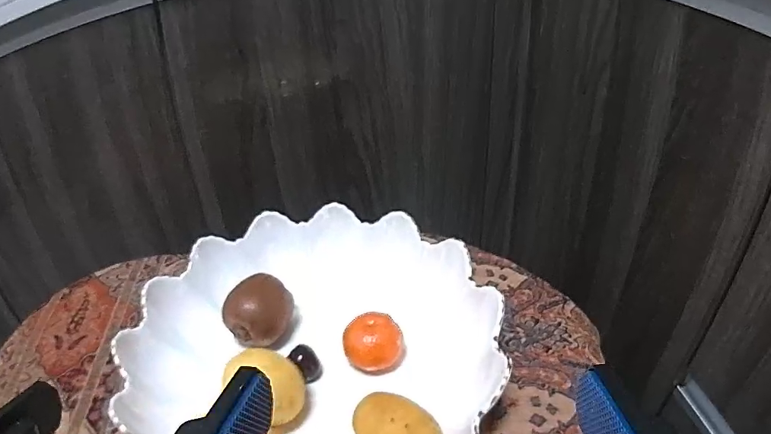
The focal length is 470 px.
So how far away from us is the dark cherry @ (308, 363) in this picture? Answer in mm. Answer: 333
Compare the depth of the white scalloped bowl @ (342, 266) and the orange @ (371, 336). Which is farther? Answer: white scalloped bowl
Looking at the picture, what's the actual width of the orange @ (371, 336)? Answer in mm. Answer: 45
